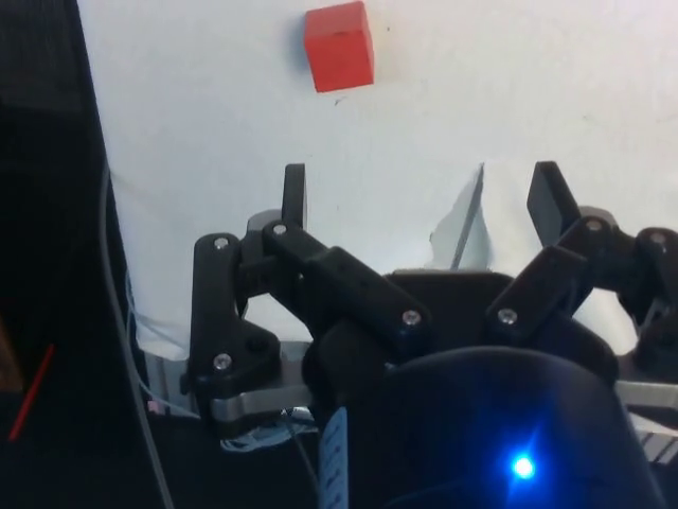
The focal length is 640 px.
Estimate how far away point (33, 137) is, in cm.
143.2
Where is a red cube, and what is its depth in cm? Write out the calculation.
Position in the image: (339, 47)
Edges: (306, 54), (370, 40)
Size in pixels = √((370 − 306)² + (54 − 40)²) = 66 px
True size ≈ 5.2 cm
Depth = focal length × true size ÷ size in pixels = 640 × 5.2 ÷ 66 = 50.4 cm
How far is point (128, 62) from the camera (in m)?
0.588
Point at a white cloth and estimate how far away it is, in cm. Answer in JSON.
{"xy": [551, 97], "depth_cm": 58.7}
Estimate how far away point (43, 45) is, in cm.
140.2
